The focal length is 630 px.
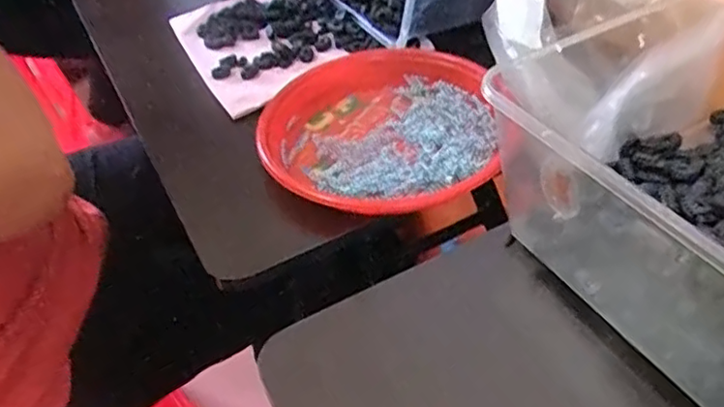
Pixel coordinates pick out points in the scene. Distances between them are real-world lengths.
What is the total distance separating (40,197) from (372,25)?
0.400 m

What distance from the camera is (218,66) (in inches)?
29.37

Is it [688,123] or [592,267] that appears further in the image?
[688,123]

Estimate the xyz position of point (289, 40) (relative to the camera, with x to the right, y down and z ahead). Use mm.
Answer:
(-89, -200, 779)

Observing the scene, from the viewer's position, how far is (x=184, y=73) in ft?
2.609

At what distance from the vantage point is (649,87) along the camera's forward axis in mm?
517

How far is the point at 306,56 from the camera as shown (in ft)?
2.496

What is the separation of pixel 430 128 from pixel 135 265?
36.9cm

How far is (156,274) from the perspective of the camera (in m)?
0.707

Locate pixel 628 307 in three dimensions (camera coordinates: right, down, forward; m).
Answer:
(0.173, 0.068, 0.411)

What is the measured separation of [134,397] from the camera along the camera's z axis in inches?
27.53

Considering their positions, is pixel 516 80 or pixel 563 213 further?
pixel 516 80

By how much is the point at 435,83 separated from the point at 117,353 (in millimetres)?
451

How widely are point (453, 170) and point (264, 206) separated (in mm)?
243

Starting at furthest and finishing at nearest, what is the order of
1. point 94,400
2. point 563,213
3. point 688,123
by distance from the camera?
point 94,400 > point 688,123 > point 563,213

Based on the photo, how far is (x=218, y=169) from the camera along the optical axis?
0.684 m

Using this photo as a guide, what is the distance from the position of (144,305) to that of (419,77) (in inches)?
15.47

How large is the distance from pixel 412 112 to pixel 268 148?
151mm

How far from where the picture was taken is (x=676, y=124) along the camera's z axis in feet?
1.853

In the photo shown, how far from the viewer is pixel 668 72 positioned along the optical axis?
1.697 ft

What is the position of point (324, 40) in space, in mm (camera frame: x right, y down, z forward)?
(-46, -201, 782)

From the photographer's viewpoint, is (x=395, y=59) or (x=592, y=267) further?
(x=395, y=59)

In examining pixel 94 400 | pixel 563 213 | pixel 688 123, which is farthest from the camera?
pixel 94 400
